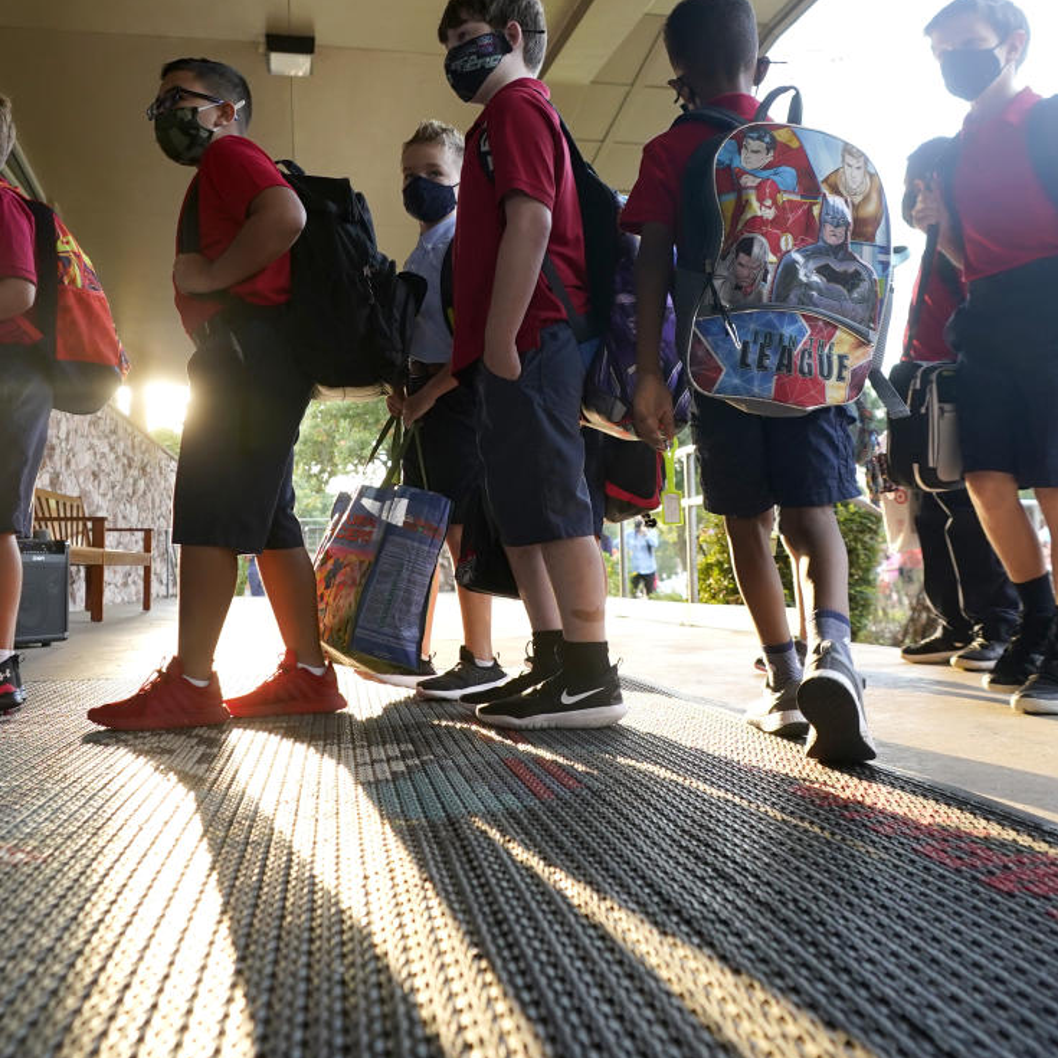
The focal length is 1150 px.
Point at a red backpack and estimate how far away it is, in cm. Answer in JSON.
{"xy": [66, 313], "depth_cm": 190.3}
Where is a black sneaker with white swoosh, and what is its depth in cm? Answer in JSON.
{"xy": [562, 704], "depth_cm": 168.1}
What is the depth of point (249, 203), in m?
1.697
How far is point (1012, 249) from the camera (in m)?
1.957
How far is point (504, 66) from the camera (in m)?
1.696
